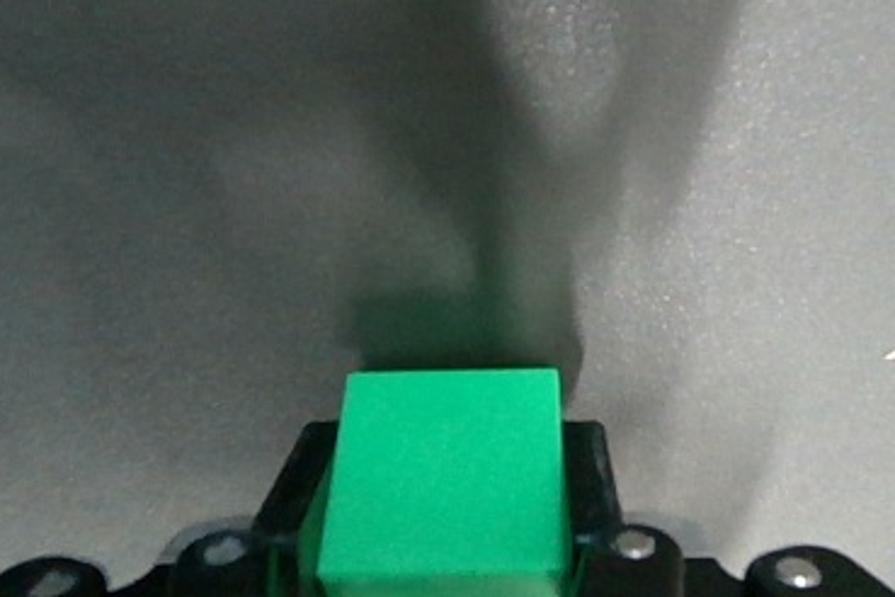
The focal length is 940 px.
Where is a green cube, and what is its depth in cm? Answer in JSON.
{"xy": [445, 552], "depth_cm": 12.2}
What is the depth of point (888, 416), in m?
0.171
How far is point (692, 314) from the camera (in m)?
0.153
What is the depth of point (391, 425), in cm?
13.8
